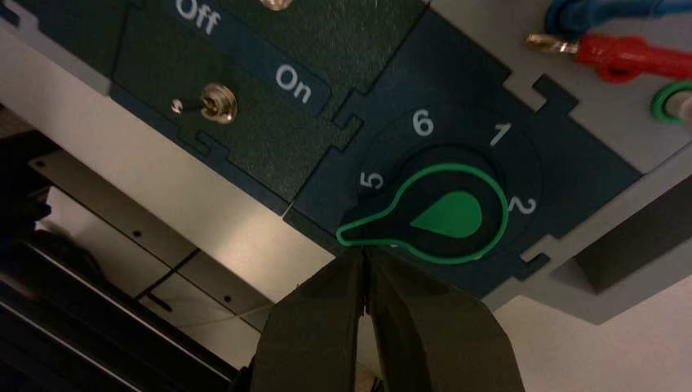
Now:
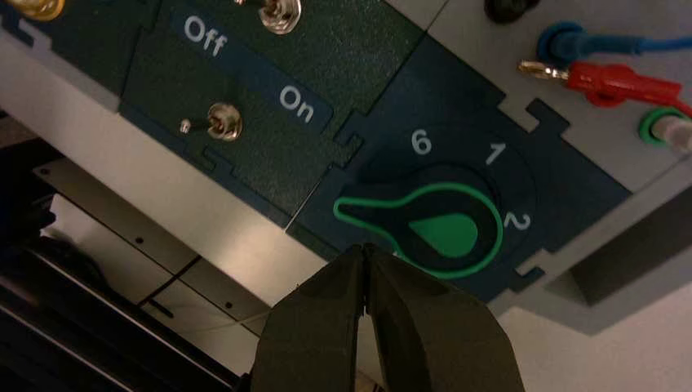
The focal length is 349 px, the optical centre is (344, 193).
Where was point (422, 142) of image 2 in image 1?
[423, 123]
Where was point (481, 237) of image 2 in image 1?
[486, 218]
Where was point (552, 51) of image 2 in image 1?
[562, 22]
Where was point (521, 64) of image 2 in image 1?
[528, 38]
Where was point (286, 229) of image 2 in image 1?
[283, 216]
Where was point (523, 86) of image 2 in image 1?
[530, 61]
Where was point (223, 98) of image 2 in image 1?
[217, 78]
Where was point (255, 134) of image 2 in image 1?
[250, 116]
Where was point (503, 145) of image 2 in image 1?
[508, 125]
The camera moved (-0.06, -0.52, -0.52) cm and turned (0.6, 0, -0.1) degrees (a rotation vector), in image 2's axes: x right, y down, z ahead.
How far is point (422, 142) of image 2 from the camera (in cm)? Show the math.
In image 1: (423, 123)
Lens distortion: small
With the camera's turn undone = (423, 123) rotated by (-0.6, 0, 0.1) degrees = (423, 127)
Parallax in y = 127 − 142 = -15 px
Pixels from centre = 127 − 193 = -66 px
Depth = (focal length × move down − pixels from centre × move ahead) / parallax = (349 × (-0.52) − (-66) × (-0.52)) / (-15) = (-181.48 − 34.32) / (-15) = -215.8 / (-15) = 14.4 cm
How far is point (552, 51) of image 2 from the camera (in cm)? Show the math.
In image 1: (562, 22)
Lens distortion: small
With the camera's turn undone = (562, 22) rotated by (-0.6, 0, 0.1) degrees = (561, 27)
Parallax in y = 27 − 51 = -24 px
Pixels from centre = 27 − 193 = -166 px
Depth = (focal length × move down − pixels from centre × move ahead) / parallax = (349 × (-0.52) − (-166) × (-0.52)) / (-24) = (-181.48 − 86.32) / (-24) = -267.8 / (-24) = 11.2 cm
